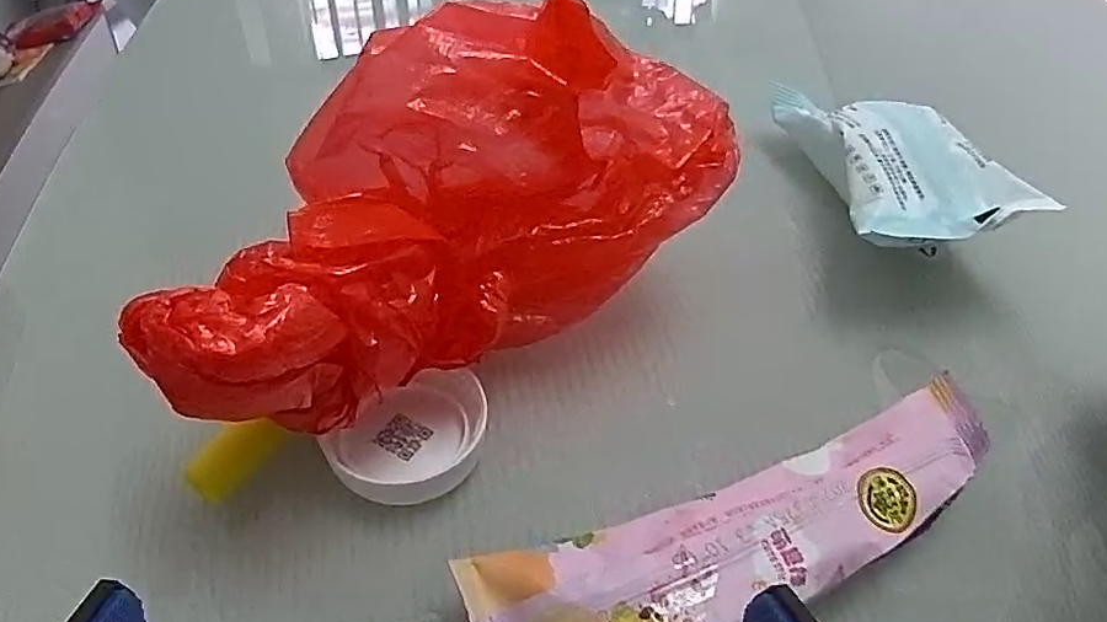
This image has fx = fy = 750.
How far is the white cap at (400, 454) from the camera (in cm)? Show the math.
Physical size ≈ 3.8 cm
Endpoints: (346, 487), (487, 402)
Size in pixels = √((487 - 346)² + (487 - 402)²) = 165 px
Distance from the camera = focal length × physical size / size in pixels = 750 × 3.8 / 165 = 17.3 cm
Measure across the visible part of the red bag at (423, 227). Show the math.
Physical size ≈ 7.6 cm
Endpoints: (319, 109), (527, 345)
Size in pixels = √((527 - 319)² + (345 - 109)²) = 315 px
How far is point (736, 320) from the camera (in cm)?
20.6
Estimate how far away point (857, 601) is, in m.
0.147
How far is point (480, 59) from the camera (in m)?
0.152
